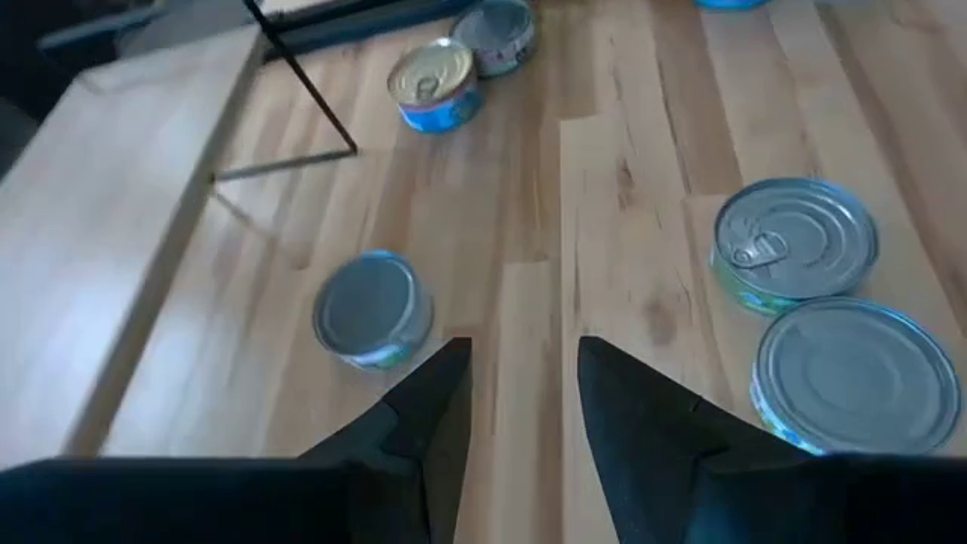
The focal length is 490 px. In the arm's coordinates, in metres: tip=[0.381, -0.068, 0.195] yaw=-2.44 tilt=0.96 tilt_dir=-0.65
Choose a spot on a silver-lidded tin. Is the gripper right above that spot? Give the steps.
Silver-lidded tin: at (373, 302)
Going straight down, the gripper lands at: (615, 501)
Offset right in the image ≈ -0.150 m
Offset up in the image ≈ 0.134 m
Image right, in the arm's axes = (cos(yaw), sin(yaw)) = (cos(-2.44), sin(-2.44)) = (-0.764, -0.645)
Image up, in the arm's axes = (-sin(yaw), cos(yaw)) = (0.645, -0.764)
Move = offset right × image right + offset up × image up = -0.150 × (-0.764, -0.645) + 0.134 × (0.645, -0.764) = (0.201, -0.006) m
Goal = tip + move = (0.381, -0.068) + (0.201, -0.006) = (0.582, -0.074) m
Length of the move = √(0.201² + (-0.006)²) = 0.201 m
Lined up (within 0.02 m)? 0.201 ≥ 0.02, so no
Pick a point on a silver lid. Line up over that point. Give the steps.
Silver lid: at (793, 225)
Going straight down, the gripper lands at: (615, 501)
Offset right in the image ≈ 0.128 m
Offset up in the image ≈ 0.142 m
Image right, in the arm's axes = (cos(yaw), sin(yaw)) = (cos(-2.44), sin(-2.44)) = (-0.764, -0.645)
Image up, in the arm's axes = (-sin(yaw), cos(yaw)) = (0.645, -0.764)
Move = offset right × image right + offset up × image up = 0.128 × (-0.764, -0.645) + 0.142 × (0.645, -0.764) = (-0.006, -0.191) m
Goal = tip + move = (0.381, -0.068) + (-0.006, -0.191) = (0.375, -0.259) m
Length of the move = √((-0.006)² + (-0.191)²) = 0.191 m
Lined up before the move (within 0.02 m)? 0.191 ≥ 0.02, so no
